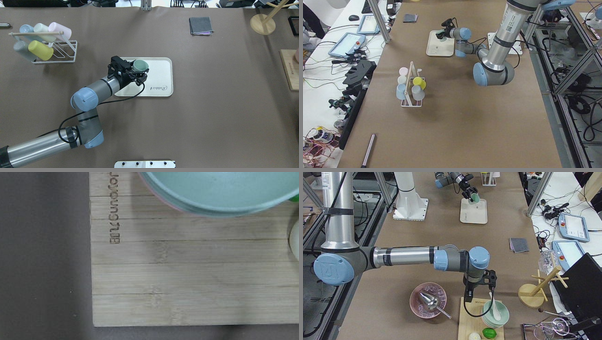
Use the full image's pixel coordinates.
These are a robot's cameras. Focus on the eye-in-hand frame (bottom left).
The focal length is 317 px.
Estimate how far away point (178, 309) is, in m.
0.320
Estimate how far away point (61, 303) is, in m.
0.329
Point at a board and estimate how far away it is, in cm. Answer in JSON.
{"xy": [181, 275], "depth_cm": 31.8}
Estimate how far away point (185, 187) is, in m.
0.240
